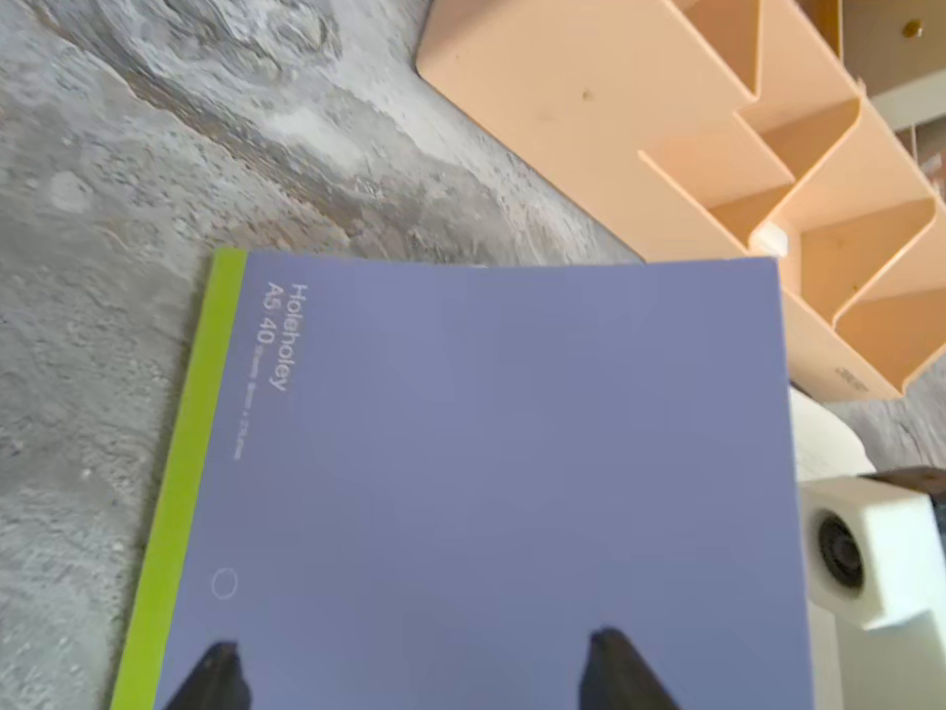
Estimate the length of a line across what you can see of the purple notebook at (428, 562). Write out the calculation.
True size ≈ 14.9 cm
Endpoints: (145, 562), (803, 562)
Size in the image = 803 - 145 = 658 px
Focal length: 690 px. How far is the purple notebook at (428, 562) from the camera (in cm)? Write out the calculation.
Depth = focal length · true size / size in the image = 690 · 14.9 / 658 = 15.6 cm
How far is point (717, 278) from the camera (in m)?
0.171
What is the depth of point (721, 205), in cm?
31.6
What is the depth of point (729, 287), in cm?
16.9
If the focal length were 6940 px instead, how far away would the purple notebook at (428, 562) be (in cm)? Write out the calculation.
Depth = focal length · true size / size in the image = 6940 · 14.9 / 658 = 157.2 cm
